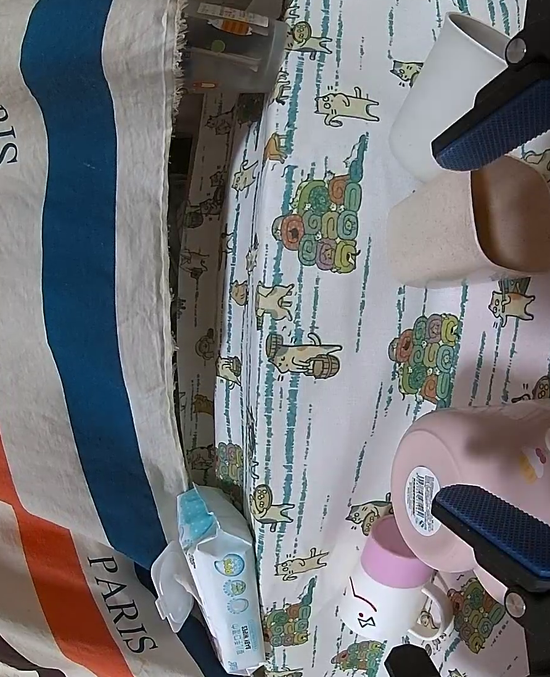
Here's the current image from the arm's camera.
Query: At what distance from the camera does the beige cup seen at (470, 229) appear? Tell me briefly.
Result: Roughly 16.2 centimetres from the viewpoint.
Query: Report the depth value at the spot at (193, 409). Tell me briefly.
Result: Close to 42.8 centimetres.
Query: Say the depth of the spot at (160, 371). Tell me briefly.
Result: 32.1 centimetres from the camera.
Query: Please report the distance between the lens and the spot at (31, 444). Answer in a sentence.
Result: The depth is 29.5 centimetres.
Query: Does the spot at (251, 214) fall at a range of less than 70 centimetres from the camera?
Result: Yes.
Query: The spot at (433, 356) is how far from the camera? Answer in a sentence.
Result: It's roughly 28.9 centimetres from the lens.
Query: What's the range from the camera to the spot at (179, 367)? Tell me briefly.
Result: Roughly 41.9 centimetres from the viewpoint.
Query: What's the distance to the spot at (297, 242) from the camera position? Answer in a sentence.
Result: It's about 26.7 centimetres away.
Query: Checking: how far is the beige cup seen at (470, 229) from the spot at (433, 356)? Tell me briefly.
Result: Around 14.8 centimetres, point to point.
